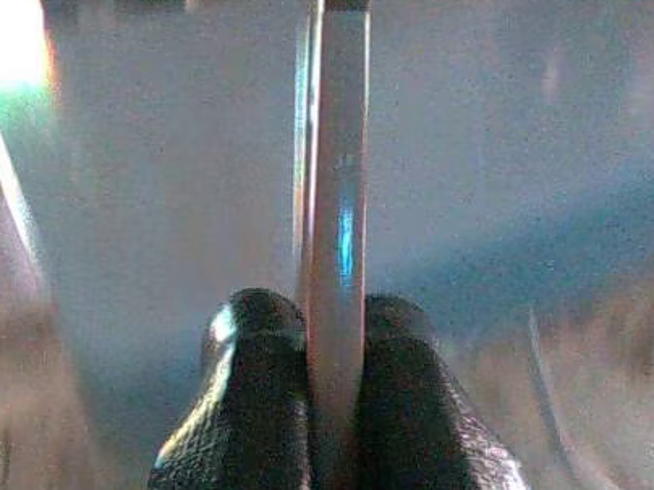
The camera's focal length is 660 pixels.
depth at the spot at pixel <334, 92> = 0.085 meters.
depth at the spot at pixel <306, 395> = 0.070 meters.
depth at the spot at pixel <345, 280> = 0.075 meters.
depth at the spot at pixel <322, 50> = 0.087 meters.
depth at the spot at pixel <416, 453> = 0.061 meters.
depth at the spot at pixel <261, 311> = 0.082 meters.
viewer distance to the spot at pixel <266, 369> = 0.070 meters.
the spot at pixel <416, 453> to the spot at pixel <322, 50> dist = 0.052 meters.
